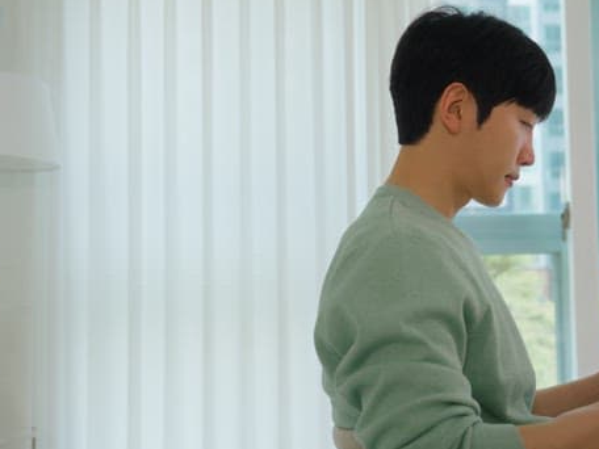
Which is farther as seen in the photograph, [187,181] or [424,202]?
[187,181]

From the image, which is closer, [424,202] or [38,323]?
[424,202]

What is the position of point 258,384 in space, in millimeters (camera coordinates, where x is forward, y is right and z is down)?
(2699, -115, 443)

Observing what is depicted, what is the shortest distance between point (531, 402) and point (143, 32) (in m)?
1.92

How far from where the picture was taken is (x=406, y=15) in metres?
2.73

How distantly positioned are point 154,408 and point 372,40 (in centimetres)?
120

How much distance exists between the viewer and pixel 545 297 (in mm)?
2777

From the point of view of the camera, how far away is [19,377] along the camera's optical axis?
2700 millimetres

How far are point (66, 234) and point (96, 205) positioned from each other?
0.12 m

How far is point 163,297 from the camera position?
2704 millimetres

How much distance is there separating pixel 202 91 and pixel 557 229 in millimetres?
1081

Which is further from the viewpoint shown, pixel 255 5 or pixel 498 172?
pixel 255 5

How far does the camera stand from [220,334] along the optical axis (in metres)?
2.71

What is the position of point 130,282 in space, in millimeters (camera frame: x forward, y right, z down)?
(2694, -467, 162)

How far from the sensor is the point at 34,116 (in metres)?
2.40

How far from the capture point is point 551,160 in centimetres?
280

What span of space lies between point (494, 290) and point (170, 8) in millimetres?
1883

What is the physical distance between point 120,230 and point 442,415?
6.35ft

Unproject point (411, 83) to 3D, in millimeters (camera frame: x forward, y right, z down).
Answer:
(1096, 127, -160)

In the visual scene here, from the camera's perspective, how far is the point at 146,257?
2.72m

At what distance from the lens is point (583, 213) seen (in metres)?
2.70
